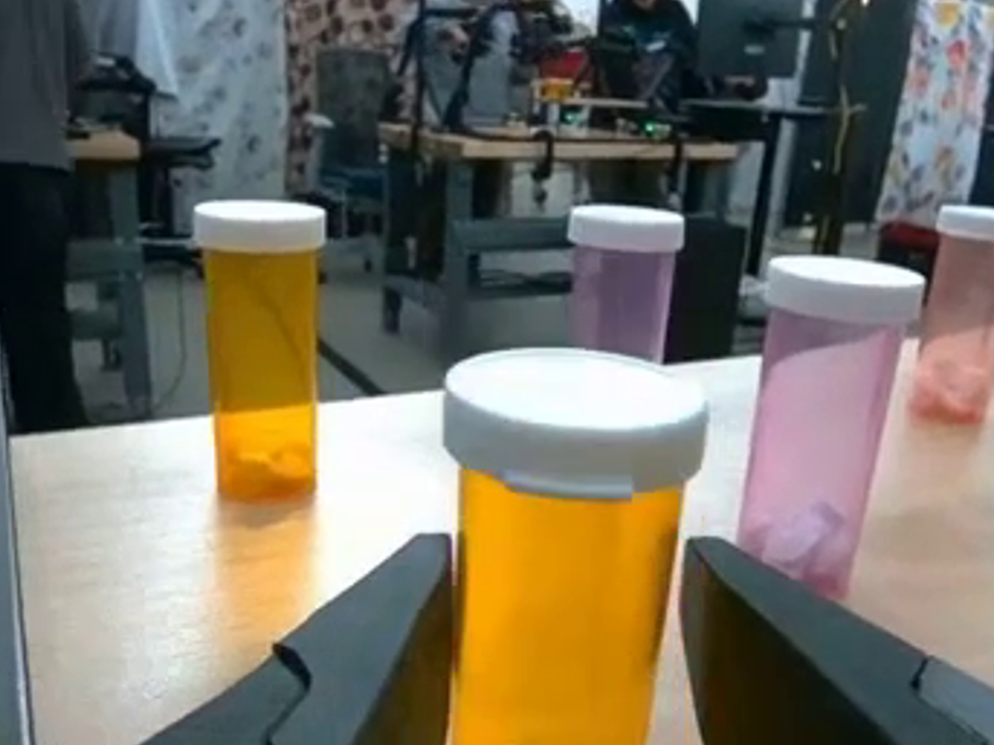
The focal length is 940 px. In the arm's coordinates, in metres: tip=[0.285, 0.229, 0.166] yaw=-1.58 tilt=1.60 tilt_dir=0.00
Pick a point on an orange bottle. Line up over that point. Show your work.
Orange bottle: pixel (575, 613)
Where the gripper would land: (585, 582)
Offset right in the image ~ -0.002 m
Offset up in the image ~ -0.009 m
Image right, in the arm's axes = (cos(yaw), sin(yaw)) = (cos(-1.58), sin(-1.58)) = (-0.009, -1.000)
Image up, in the arm's axes = (-sin(yaw), cos(yaw)) = (1.000, -0.009)
Move = offset right * image right + offset up * image up = -0.002 * (-0.009, -1.000) + (-0.009) * (1.000, -0.009) = (-0.009, 0.002) m
Goal = tip + move = (0.285, 0.229) + (-0.009, 0.002) = (0.276, 0.231) m
Distance to move = sqrt((-0.009)**2 + 0.002**2) = 0.009 m
Lined up before the move (within 0.02 m)? 0.009 < 0.02, so yes
